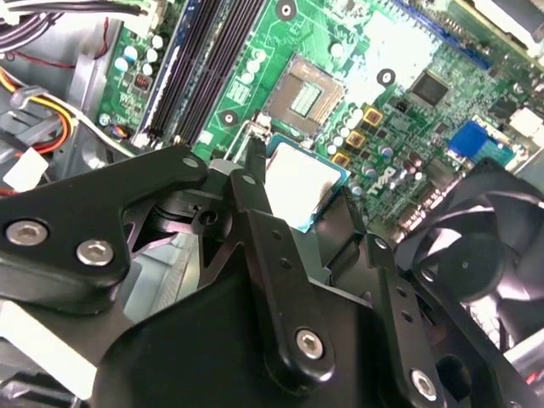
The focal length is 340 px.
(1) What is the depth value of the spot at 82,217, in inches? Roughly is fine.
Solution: approximately 3 in
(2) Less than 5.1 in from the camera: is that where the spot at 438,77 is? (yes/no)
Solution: no
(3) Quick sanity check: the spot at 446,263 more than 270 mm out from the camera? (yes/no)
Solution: no
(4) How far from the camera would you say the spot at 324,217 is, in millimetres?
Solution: approximately 153 mm
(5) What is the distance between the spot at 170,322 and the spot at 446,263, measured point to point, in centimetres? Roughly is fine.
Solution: approximately 16 cm
